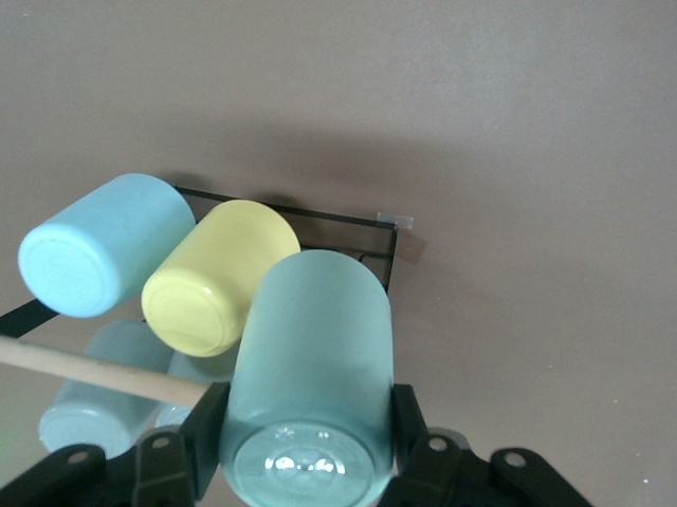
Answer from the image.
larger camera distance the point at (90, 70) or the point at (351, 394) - The point at (90, 70)
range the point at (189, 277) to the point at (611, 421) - 40.1 centimeters
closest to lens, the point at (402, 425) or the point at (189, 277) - The point at (402, 425)
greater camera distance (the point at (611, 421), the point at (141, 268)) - The point at (611, 421)
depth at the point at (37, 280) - 22.9 centimeters
